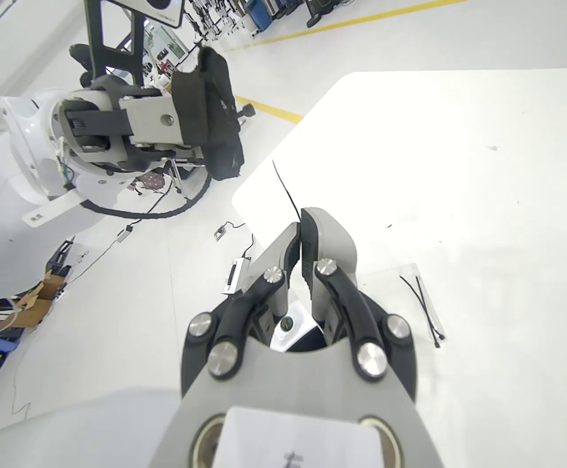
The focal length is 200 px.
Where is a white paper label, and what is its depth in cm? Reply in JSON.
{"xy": [301, 438], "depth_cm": 4.5}
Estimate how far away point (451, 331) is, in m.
0.25
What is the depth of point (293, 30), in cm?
346.9
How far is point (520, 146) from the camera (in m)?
0.31
